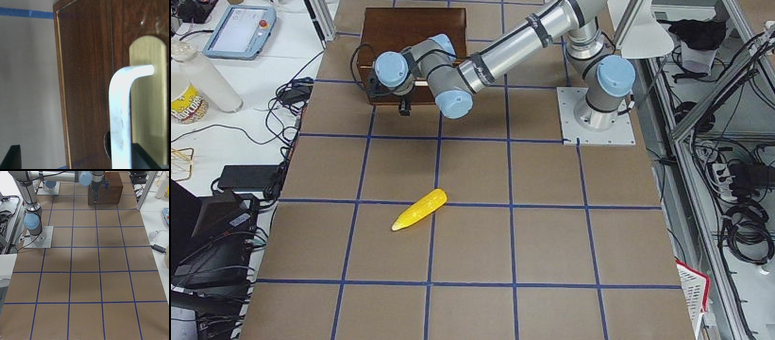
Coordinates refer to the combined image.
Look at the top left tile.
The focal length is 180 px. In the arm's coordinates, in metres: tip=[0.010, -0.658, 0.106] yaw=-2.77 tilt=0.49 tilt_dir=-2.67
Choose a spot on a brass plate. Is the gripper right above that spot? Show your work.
Brass plate: at (148, 106)
Going straight down, the gripper lands at: (33, 120)
Gap right in the image ≈ 0.039 m
Gap up in the image ≈ 0.040 m
Image right, in the arm's axes = (cos(yaw), sin(yaw)) = (cos(-2.77), sin(-2.77)) = (-0.932, -0.363)
Image up, in the arm's axes = (-sin(yaw), cos(yaw)) = (0.363, -0.932)
Move = gap right * image right + gap up * image up = 0.039 * (-0.932, -0.363) + 0.040 * (0.363, -0.932) = (-0.022, -0.051) m
Target = tip + move = (0.010, -0.658) + (-0.022, -0.051) = (-0.012, -0.709) m
Length of the move = sqrt((-0.022)^2 + (-0.051)^2) = 0.056 m
Lined up (within 0.02 m)? 0.056 >= 0.02, so no
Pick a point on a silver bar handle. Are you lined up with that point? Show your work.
Silver bar handle: at (119, 118)
Going straight down, the gripper lands at: (33, 120)
Gap right in the image ≈ 0.011 m
Gap up in the image ≈ 0.036 m
Image right, in the arm's axes = (cos(yaw), sin(yaw)) = (cos(-2.77), sin(-2.77)) = (-0.932, -0.363)
Image up, in the arm's axes = (-sin(yaw), cos(yaw)) = (0.363, -0.932)
Move = gap right * image right + gap up * image up = 0.011 * (-0.932, -0.363) + 0.036 * (0.363, -0.932) = (0.003, -0.038) m
Target = tip + move = (0.010, -0.658) + (0.003, -0.038) = (0.013, -0.696) m
Length of the move = sqrt(0.003^2 + (-0.038)^2) = 0.038 m
Lined up (within 0.02 m)? 0.038 >= 0.02, so no
